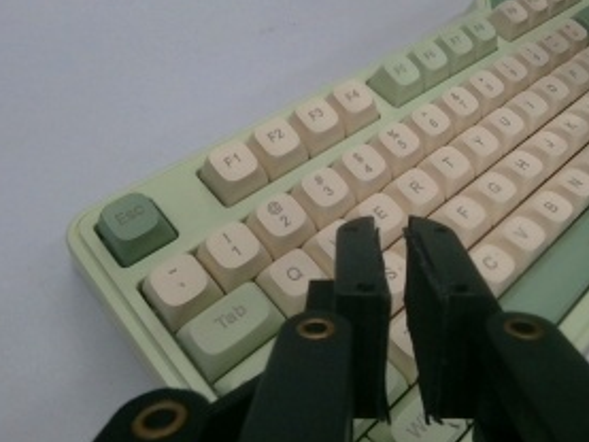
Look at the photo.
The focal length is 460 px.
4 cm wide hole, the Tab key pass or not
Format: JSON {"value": true}
